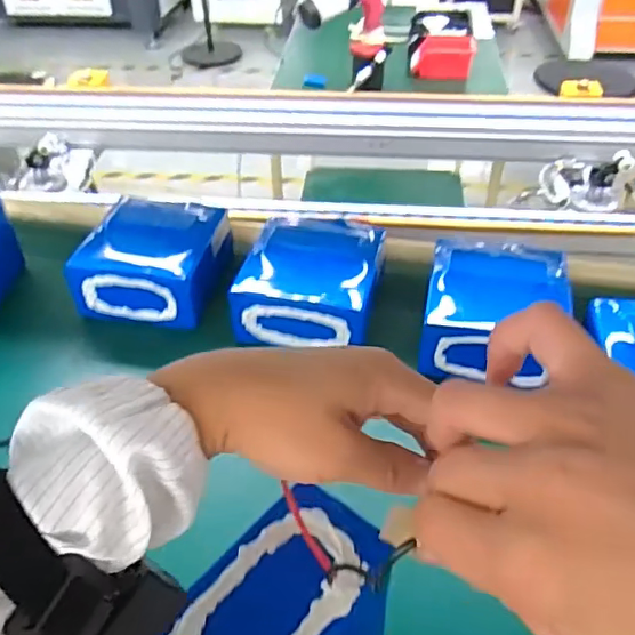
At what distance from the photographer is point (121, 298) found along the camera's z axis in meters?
0.707

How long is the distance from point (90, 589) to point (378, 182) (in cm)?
207.2

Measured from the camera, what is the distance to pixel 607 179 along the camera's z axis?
1.214 metres

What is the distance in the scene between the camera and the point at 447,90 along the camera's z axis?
60.28 inches

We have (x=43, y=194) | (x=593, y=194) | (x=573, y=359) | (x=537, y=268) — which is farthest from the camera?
(x=43, y=194)

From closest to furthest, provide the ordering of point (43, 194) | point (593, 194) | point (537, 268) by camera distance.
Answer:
point (537, 268) < point (593, 194) < point (43, 194)

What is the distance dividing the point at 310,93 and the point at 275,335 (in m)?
1.049

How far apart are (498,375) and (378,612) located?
291 mm

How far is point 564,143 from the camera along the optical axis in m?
1.410

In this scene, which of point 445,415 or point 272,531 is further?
point 272,531

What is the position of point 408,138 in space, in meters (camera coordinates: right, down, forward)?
(0.223, -0.439, 1.562)

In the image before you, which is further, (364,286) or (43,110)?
(43,110)

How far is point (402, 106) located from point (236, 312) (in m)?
1.025

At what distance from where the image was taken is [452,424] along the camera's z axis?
0.711ft

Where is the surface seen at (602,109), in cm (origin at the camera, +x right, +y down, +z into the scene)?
(59.5, -43.5, 133.0)

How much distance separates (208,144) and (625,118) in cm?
95.7

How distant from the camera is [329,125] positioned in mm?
1579

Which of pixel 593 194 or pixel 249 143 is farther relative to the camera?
pixel 249 143

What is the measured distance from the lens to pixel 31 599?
0.241m

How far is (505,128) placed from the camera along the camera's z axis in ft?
4.773

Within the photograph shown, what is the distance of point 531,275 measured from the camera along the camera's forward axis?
2.093 feet

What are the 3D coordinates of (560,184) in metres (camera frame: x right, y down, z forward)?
(0.507, -0.278, 1.331)

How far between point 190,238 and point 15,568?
51.2cm
